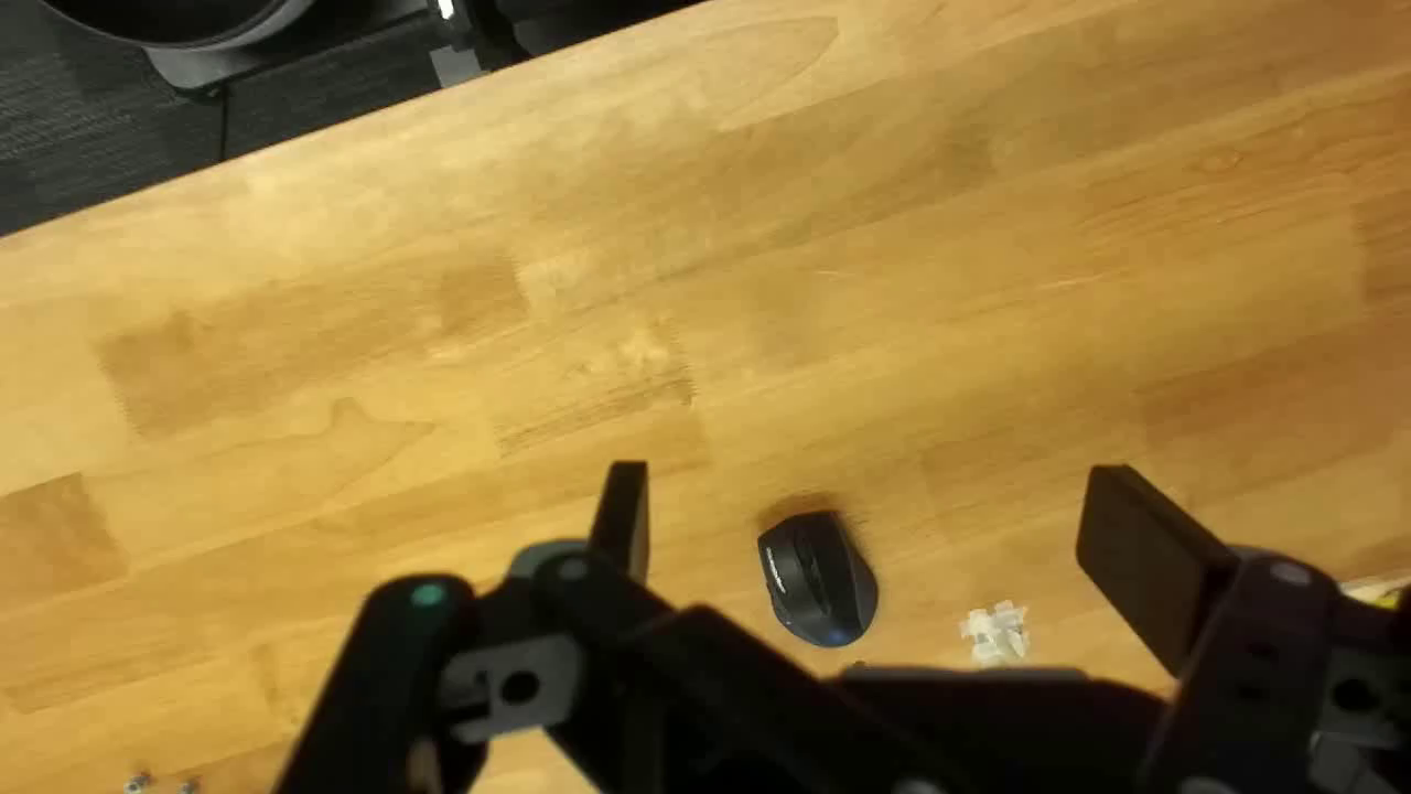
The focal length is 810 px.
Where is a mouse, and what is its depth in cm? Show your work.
Position in the image: (820, 580)
Endpoints: (799, 514), (841, 646)
Size in pixels = √((841 − 799)² + (646 − 514)²) = 139 px
Actual size ≈ 9.2 cm
Depth = focal length × actual size ÷ size in pixels = 810 × 9.2 ÷ 139 = 53.6 cm
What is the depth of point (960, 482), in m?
0.543
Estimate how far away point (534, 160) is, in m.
0.486
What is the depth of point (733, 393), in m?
0.525
